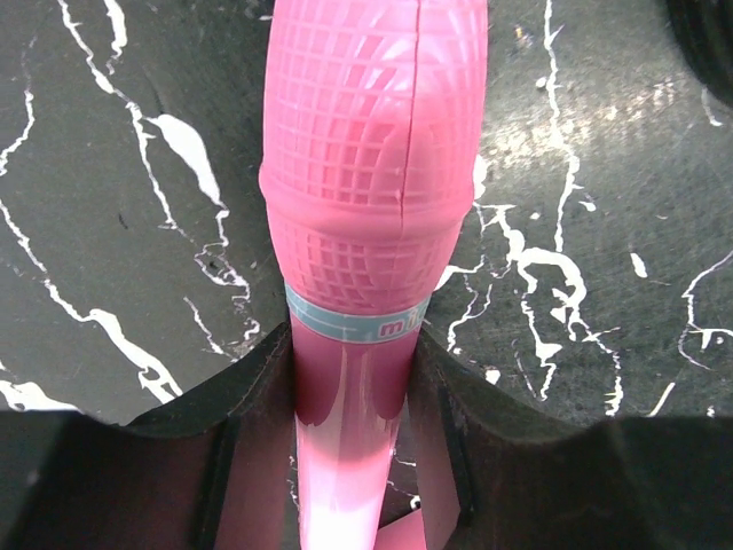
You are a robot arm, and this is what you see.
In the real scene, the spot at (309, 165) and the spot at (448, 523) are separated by 0.072 m, point to point.
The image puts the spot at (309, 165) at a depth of 0.080 m.
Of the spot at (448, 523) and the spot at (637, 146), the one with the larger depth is the spot at (637, 146).
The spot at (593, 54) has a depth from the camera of 0.104 m.
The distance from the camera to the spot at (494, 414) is 0.089 m.
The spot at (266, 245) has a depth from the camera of 0.134 m.
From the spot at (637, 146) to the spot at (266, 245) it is 0.104 m.
